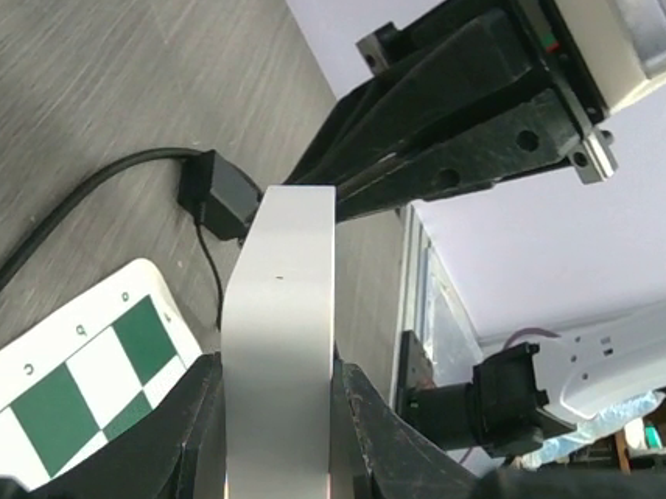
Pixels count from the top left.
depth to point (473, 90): 22.6 cm.
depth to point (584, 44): 22.1 cm.
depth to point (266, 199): 19.2 cm.
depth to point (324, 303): 13.2 cm.
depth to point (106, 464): 8.1 cm.
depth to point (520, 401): 58.6 cm.
